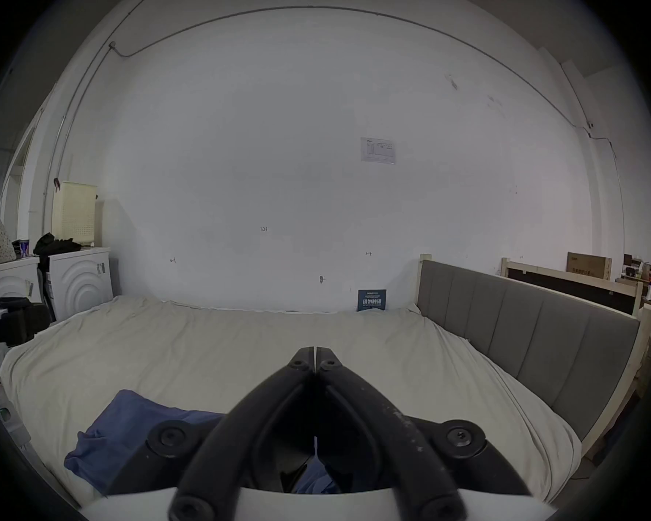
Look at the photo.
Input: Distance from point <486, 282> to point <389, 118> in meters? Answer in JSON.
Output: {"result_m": 1.136}
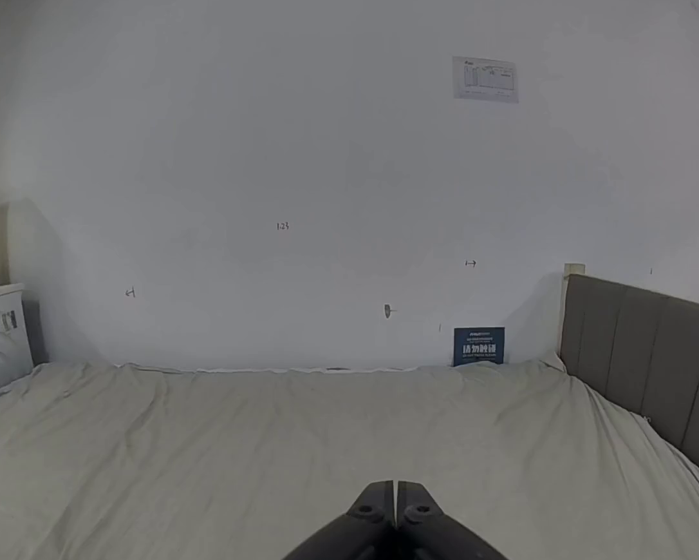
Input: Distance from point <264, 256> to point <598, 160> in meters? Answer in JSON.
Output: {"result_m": 1.214}
